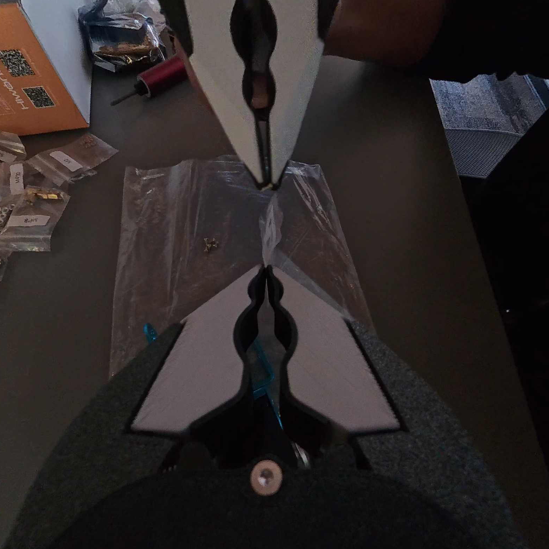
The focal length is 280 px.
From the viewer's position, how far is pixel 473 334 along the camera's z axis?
195 millimetres

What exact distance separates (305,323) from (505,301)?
0.23 m

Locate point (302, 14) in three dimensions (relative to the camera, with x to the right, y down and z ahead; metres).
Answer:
(0.012, -0.113, 0.133)

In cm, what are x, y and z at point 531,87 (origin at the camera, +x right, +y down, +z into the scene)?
(147.8, -106.9, 173.7)

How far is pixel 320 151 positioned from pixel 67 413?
0.28 meters

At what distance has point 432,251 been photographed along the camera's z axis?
0.746 feet

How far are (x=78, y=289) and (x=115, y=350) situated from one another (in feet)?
0.18

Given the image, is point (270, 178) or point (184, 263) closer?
point (270, 178)

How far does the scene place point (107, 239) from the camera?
0.22m

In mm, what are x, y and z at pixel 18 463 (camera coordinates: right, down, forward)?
(-141, 104, 145)

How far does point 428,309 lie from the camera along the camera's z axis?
7.99 inches

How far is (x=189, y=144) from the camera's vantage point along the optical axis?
27.3 cm

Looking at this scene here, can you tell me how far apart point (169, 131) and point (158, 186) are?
6.9 cm

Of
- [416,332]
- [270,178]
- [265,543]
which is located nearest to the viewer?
[265,543]

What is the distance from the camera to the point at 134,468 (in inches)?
2.09

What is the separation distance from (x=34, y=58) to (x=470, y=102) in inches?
80.97

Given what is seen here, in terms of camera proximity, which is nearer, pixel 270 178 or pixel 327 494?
pixel 327 494

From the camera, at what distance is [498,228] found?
0.874 feet

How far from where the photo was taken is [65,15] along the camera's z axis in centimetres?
28.1

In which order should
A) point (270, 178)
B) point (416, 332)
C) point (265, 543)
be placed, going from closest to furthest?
1. point (265, 543)
2. point (270, 178)
3. point (416, 332)

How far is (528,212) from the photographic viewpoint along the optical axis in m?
0.24
